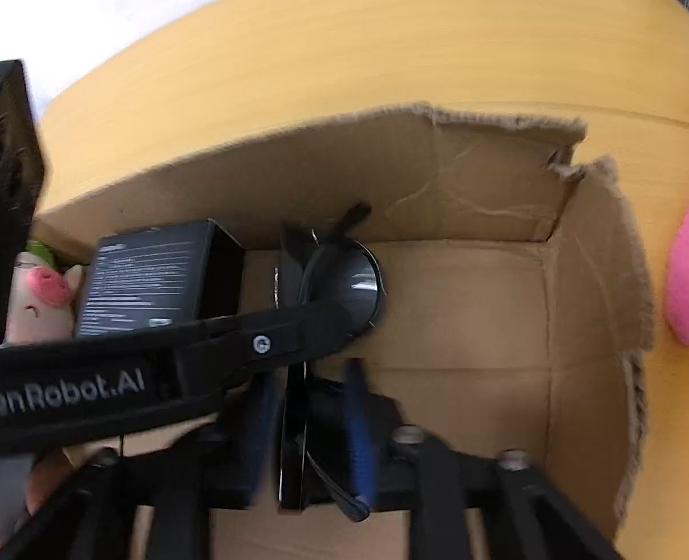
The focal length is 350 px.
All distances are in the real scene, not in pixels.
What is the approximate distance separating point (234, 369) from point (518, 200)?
134mm

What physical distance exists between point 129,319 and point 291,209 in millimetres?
107

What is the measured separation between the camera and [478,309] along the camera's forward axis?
160 millimetres

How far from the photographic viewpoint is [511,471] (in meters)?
0.066

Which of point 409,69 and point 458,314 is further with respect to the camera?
point 409,69

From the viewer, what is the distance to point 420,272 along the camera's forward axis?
0.174 m

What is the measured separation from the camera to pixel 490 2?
0.835 feet

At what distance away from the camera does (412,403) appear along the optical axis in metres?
0.154

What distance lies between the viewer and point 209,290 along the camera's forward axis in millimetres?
172

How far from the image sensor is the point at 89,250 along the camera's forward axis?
0.752 feet

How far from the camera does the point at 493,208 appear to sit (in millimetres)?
150

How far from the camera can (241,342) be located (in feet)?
0.294

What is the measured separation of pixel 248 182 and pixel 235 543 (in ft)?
0.633

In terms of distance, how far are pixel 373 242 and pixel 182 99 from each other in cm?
29.1

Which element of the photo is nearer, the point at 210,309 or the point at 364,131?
the point at 364,131

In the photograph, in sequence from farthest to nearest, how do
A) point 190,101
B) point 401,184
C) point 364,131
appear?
point 190,101
point 401,184
point 364,131

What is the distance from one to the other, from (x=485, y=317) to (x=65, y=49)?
37.17 inches

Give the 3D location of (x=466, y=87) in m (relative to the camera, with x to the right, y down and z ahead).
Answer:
(0.092, -0.139, 0.218)

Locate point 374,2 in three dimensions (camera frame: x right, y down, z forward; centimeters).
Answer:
(4.2, -30.3, 29.7)

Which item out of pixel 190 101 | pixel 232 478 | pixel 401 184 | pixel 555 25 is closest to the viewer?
pixel 232 478

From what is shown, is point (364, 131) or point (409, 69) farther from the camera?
point (409, 69)

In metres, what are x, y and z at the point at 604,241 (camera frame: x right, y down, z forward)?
(0.088, -0.012, 0.094)

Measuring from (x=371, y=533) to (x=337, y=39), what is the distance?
381mm
